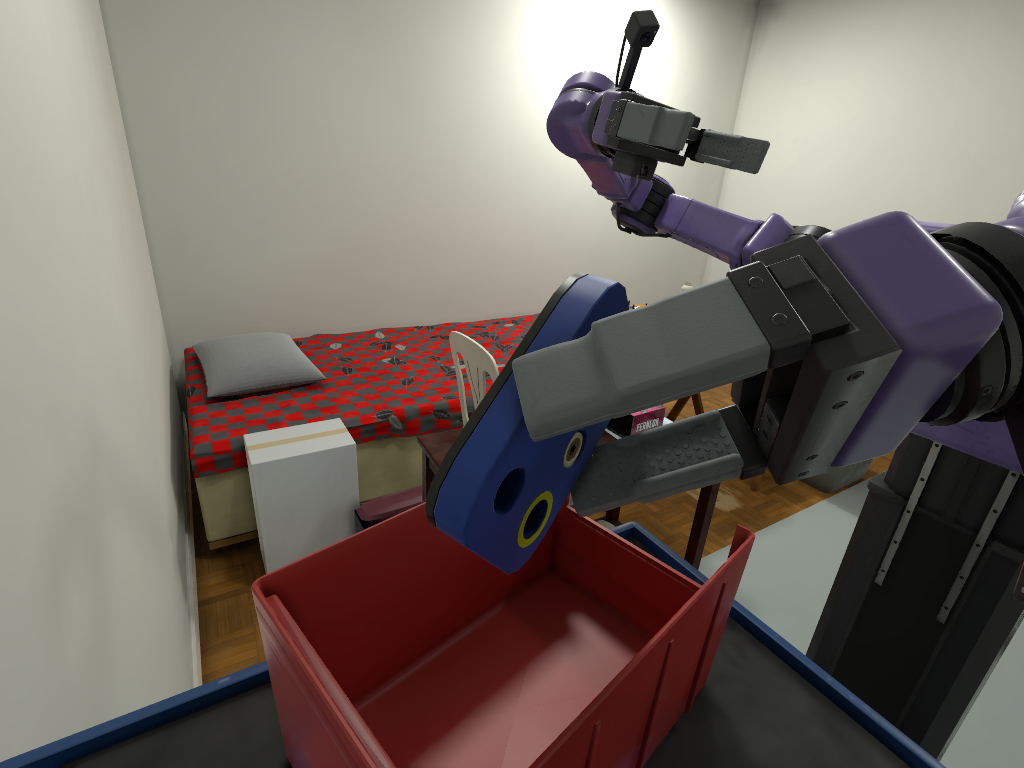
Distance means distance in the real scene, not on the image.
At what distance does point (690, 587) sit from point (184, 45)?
2676mm

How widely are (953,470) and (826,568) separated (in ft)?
4.453

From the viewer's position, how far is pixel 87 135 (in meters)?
1.087

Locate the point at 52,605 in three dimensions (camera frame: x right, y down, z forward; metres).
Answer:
(-0.405, 0.195, 0.450)

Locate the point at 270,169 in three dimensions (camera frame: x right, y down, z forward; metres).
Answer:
(-1.109, -0.985, 2.345)

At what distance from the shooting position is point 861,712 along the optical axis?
12.87 inches

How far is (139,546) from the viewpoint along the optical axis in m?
0.887

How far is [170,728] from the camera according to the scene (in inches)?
11.75

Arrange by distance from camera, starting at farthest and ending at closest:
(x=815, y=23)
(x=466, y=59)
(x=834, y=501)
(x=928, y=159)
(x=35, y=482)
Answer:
(x=815, y=23), (x=928, y=159), (x=466, y=59), (x=834, y=501), (x=35, y=482)

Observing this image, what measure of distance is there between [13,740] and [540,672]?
1.167 ft

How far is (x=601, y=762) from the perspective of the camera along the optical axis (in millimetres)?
228

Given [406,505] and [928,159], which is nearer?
[406,505]

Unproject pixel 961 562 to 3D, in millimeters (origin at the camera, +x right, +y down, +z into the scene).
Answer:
(675, 268, 767)

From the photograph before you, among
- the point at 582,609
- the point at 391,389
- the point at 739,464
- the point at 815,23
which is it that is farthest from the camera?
the point at 815,23

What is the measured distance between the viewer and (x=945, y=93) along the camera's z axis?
2.722 meters

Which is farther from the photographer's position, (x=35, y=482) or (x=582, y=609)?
(x=35, y=482)

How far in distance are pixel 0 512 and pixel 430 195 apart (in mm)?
2641

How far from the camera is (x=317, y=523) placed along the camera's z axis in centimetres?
164.1

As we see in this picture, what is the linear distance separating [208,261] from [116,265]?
1287mm

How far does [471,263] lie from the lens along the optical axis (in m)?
3.044

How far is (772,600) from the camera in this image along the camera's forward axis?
67.99 inches

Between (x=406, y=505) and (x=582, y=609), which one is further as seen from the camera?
(x=406, y=505)

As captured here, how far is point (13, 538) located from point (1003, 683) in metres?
2.243
